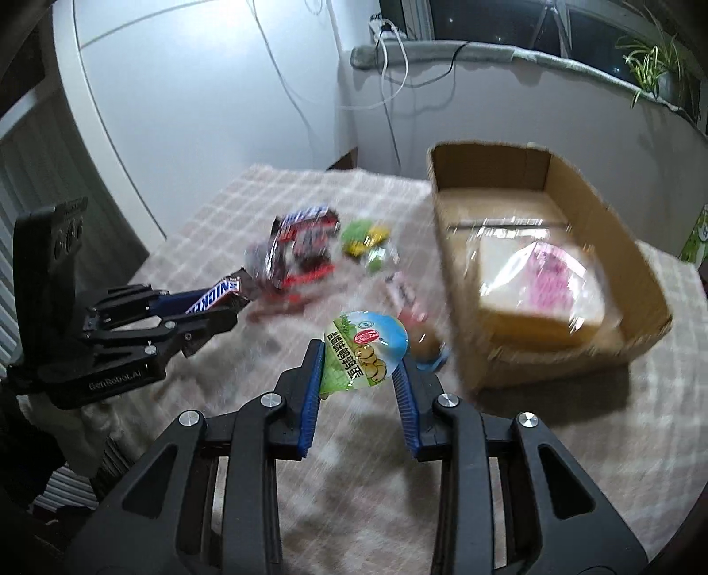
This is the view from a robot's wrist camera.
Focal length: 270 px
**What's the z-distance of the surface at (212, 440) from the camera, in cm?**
6.1 centimeters, roughly.

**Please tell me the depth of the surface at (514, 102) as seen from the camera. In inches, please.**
Approximately 17.8 inches.

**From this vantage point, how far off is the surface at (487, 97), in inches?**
19.0 inches, roughly.

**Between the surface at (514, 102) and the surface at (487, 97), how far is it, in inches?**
Roughly 2.7 inches in a straight line.

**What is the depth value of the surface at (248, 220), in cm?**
34.6 centimeters.

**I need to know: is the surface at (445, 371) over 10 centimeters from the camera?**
Yes.

